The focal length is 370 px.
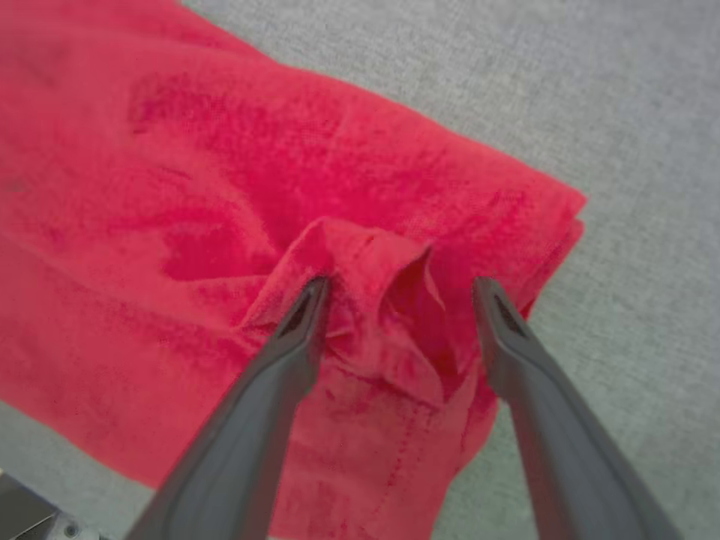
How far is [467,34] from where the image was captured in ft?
0.402

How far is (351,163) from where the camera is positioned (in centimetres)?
11.2

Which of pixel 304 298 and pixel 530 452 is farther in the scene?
pixel 304 298

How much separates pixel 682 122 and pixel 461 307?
0.342ft

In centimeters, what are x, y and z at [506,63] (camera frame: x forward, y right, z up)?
(12.1, 5.1, 7.2)

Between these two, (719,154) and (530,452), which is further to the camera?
(719,154)

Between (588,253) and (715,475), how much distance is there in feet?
0.280

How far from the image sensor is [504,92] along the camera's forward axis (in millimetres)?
120

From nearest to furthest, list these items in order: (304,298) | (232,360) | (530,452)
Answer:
(530,452) < (304,298) < (232,360)

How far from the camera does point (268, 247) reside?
0.116 meters

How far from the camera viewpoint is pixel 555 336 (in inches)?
4.43

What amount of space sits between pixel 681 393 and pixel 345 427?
11.1 cm

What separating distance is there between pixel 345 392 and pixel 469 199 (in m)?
0.072

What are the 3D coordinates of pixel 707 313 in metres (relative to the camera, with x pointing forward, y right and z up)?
(0.109, 0.116, -0.015)

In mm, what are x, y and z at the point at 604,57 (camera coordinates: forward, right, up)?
(119, 86, 76)

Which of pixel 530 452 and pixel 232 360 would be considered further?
pixel 232 360

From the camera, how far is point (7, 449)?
13.5 cm

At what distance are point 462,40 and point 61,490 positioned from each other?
0.210m

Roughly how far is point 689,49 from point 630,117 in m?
0.040

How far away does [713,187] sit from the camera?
11.2 cm

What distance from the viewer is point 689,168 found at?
0.113 metres

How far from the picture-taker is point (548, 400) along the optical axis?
0.067 meters

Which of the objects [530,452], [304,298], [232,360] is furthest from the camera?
[232,360]
